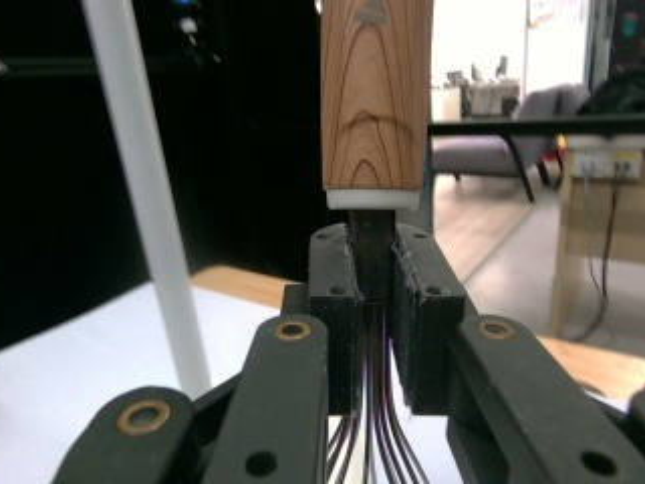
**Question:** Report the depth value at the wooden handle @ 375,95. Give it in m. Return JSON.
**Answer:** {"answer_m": 0.09}

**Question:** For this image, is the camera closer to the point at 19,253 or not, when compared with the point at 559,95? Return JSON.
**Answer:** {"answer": true}

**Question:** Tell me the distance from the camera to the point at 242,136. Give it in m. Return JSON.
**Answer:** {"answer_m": 1.61}

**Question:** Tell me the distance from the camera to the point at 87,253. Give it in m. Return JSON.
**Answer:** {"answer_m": 1.28}

